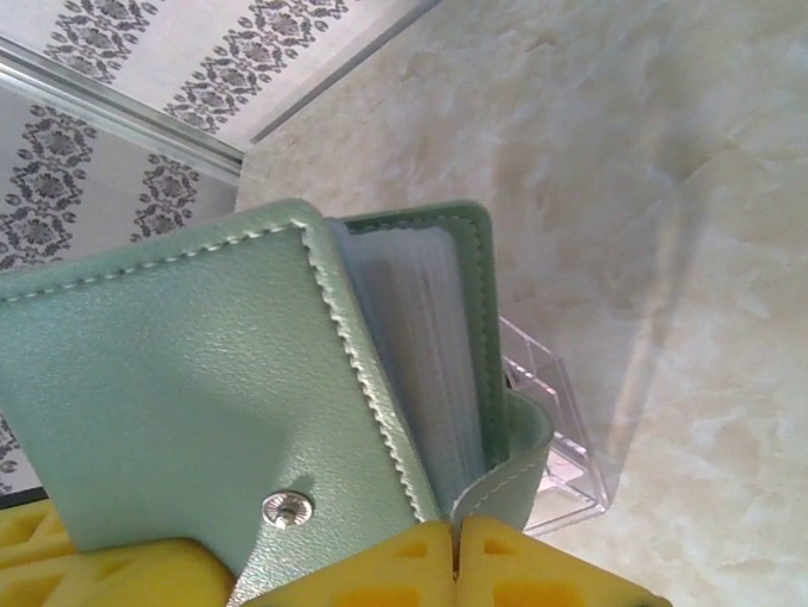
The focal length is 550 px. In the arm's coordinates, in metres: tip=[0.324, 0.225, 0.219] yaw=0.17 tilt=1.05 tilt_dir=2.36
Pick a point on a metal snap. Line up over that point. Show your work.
Metal snap: at (290, 511)
Going straight down, the gripper lands at: (793, 534)
Gap right in the picture ~ -0.019 m
Gap up in the picture ~ 0.006 m
Picture right, in the arm's axes = (cos(yaw), sin(yaw)) = (cos(0.17), sin(0.17)) = (0.986, 0.169)
Picture up, in the arm's axes = (-sin(yaw), cos(yaw)) = (-0.169, 0.986)
Move = gap right * picture right + gap up * picture up = -0.019 * (0.986, 0.169) + 0.006 * (-0.169, 0.986) = (-0.020, 0.003) m
Goal = tip + move = (0.324, 0.225) + (-0.020, 0.003) = (0.304, 0.228) m
Length of the move = sqrt((-0.020)**2 + 0.003**2) = 0.02022 m
Already lined up (within 0.02 m)? 0.02022 >= 0.02, so no
